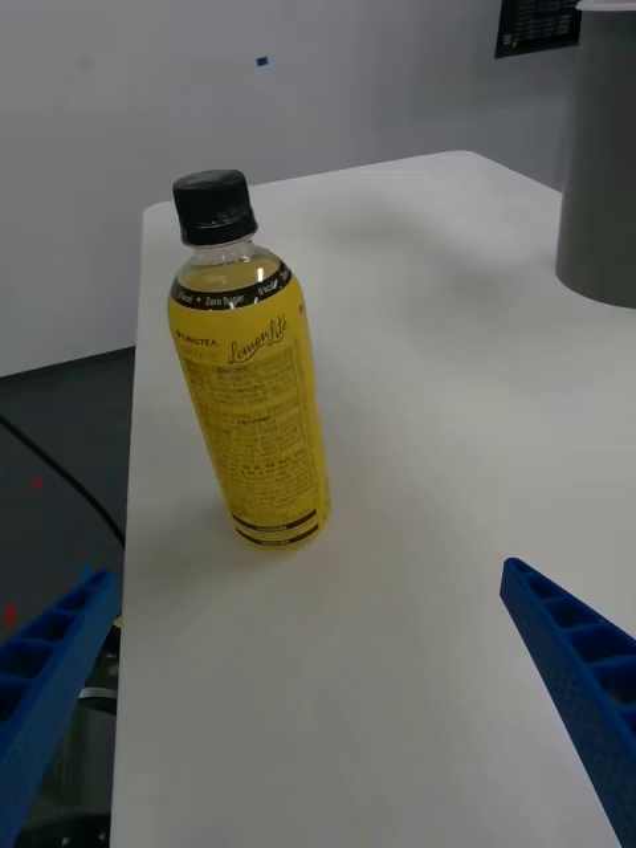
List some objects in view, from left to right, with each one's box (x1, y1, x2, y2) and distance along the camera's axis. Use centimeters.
- yellow plastic bottle: [168, 171, 330, 550], 21.3 cm
- gray cylindrical container: [556, 0, 636, 307], 47.9 cm

